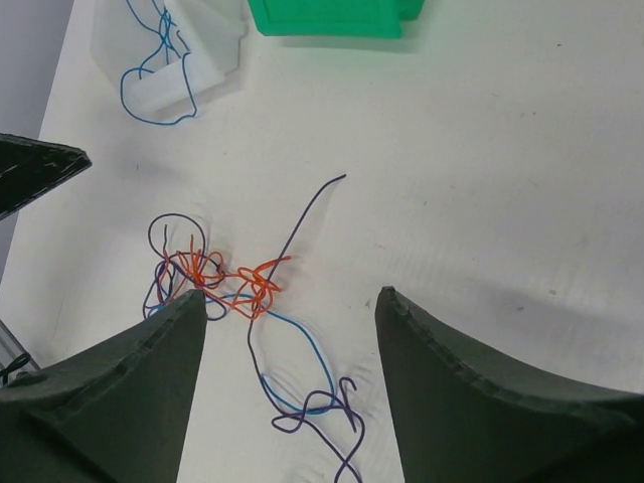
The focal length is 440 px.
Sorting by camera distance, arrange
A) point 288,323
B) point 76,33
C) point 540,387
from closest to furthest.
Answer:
point 540,387
point 288,323
point 76,33

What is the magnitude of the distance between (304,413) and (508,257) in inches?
6.25

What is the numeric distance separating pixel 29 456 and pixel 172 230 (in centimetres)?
36.2

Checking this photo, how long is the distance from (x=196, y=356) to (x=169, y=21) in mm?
393

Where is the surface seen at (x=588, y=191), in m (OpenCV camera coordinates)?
(0.127, -0.024, 0.215)

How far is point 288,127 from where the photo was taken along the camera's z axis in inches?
13.04

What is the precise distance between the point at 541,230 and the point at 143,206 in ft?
1.18

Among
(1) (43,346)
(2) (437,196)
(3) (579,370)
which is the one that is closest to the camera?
(3) (579,370)

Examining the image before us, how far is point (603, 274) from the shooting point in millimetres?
206

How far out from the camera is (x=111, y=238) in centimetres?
45.7

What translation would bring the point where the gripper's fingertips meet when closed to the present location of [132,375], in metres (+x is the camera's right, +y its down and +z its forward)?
(-0.025, 0.006, -0.069)

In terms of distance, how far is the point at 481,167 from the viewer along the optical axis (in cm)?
24.5

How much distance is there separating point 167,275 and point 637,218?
1.126 feet

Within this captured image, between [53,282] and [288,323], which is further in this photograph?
[53,282]

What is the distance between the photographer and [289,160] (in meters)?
0.33

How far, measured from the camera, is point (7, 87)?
606 millimetres

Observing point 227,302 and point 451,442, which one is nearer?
point 451,442

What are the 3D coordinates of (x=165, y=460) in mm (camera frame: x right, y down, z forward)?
(-37, 52, 100)

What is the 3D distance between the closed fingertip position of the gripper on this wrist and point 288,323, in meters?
0.16

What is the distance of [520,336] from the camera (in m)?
0.22

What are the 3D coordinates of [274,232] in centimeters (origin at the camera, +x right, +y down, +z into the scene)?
(-3.6, -0.6, 32.4)

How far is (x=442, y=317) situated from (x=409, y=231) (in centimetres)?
5.4

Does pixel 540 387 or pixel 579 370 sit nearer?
pixel 540 387

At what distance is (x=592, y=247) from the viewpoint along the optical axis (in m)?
0.21

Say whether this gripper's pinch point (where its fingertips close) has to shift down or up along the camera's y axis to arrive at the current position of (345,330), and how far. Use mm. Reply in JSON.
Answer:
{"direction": "down", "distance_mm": 38}

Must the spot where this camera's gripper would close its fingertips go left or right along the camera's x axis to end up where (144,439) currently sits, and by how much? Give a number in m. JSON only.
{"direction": "left", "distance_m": 0.026}

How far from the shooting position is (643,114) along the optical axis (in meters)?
0.21
